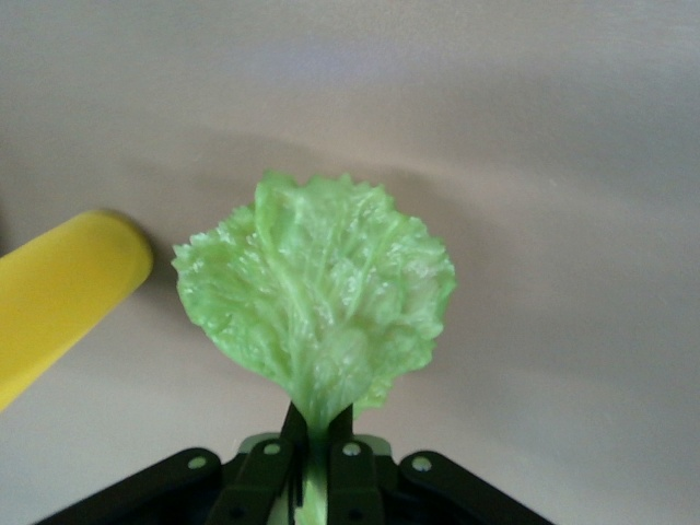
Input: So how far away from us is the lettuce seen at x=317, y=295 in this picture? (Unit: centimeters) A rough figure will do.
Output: 14 cm.
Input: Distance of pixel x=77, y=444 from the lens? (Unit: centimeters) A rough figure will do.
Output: 35 cm.
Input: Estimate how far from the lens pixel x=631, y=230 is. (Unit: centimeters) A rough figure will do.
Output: 18 cm.
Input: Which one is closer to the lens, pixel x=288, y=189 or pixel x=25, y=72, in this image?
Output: Pixel x=288, y=189.
